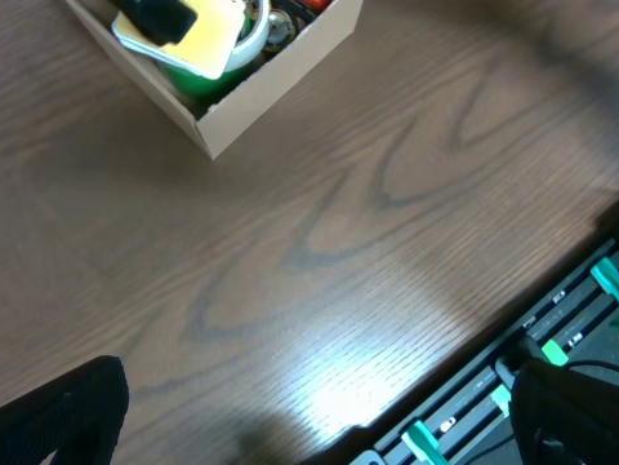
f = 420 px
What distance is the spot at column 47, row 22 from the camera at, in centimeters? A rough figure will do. Estimated at 40 centimeters.
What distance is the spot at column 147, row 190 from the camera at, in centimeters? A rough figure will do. Estimated at 39 centimeters.
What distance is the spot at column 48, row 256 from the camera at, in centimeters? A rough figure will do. Estimated at 37 centimeters.
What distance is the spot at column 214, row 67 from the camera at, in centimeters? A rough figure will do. Estimated at 31 centimeters.
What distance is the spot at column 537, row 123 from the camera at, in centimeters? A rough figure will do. Estimated at 42 centimeters.
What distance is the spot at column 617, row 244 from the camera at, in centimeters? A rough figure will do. Estimated at 39 centimeters.
